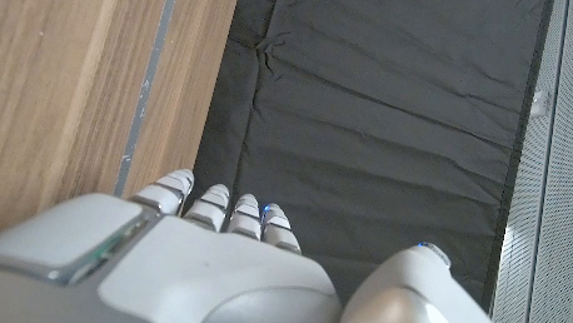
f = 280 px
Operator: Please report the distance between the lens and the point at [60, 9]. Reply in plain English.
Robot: The camera sees the point at [60, 9] at a depth of 5.7 inches.
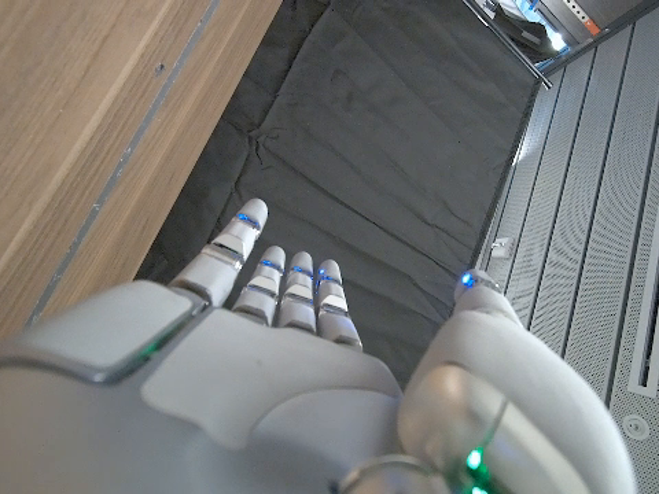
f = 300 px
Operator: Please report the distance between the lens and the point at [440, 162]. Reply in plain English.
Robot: The camera sees the point at [440, 162] at a depth of 37.6 inches.
